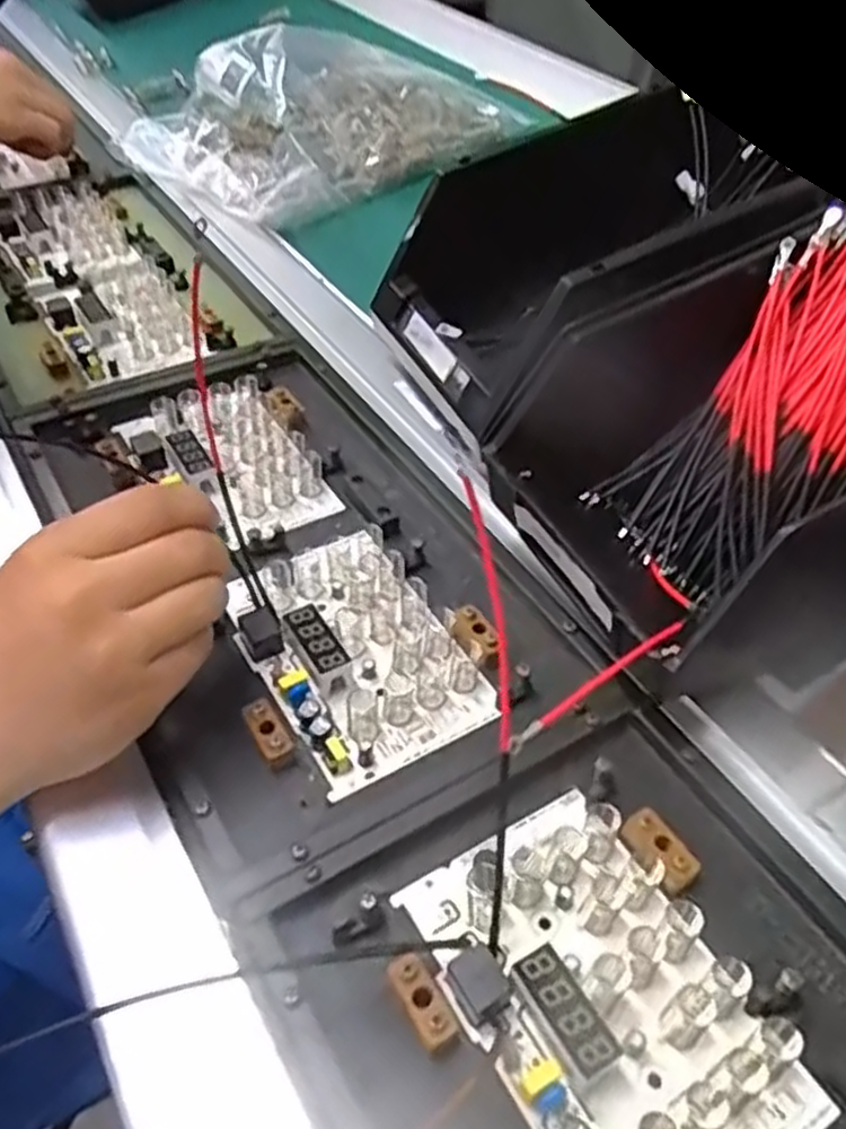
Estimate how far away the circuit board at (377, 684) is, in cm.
40.2
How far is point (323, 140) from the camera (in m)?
0.71
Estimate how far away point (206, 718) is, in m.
0.43
